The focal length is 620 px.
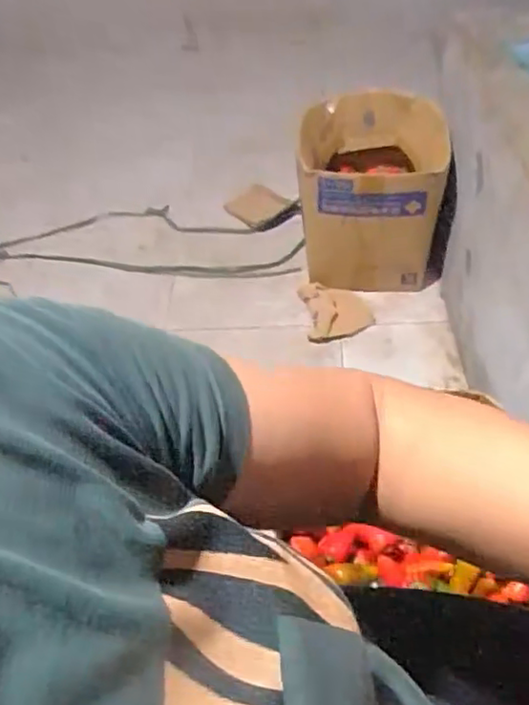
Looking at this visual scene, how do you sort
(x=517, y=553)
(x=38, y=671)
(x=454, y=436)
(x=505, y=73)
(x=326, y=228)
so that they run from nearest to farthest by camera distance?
1. (x=38, y=671)
2. (x=517, y=553)
3. (x=454, y=436)
4. (x=505, y=73)
5. (x=326, y=228)

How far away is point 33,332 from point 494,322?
936mm

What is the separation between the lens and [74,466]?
18.7 cm

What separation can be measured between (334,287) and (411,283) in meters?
0.175

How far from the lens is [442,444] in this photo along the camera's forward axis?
1.008ft

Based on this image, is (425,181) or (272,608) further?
(425,181)

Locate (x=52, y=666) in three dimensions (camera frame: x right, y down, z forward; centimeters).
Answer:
(-5.7, 8.4, 16.1)

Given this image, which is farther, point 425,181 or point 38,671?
point 425,181

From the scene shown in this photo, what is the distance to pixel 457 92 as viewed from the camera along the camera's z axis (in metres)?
1.402

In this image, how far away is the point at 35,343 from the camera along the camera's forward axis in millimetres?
203

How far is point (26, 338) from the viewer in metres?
0.203

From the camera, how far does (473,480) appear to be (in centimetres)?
29.0

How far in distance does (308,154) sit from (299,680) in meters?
1.615

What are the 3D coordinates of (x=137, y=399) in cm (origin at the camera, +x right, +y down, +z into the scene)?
(-4.6, 1.7, 22.0)

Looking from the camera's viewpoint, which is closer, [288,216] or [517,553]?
[517,553]

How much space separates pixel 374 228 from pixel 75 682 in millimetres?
1296

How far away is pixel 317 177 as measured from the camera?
1.312 metres

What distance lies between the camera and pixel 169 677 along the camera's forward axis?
0.181m

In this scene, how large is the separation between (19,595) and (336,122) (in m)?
1.558

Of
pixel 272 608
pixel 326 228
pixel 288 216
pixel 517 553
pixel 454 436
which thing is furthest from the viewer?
pixel 288 216

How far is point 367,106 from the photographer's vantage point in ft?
4.970

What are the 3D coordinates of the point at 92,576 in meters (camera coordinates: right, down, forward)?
(-0.050, 0.066, 0.177)
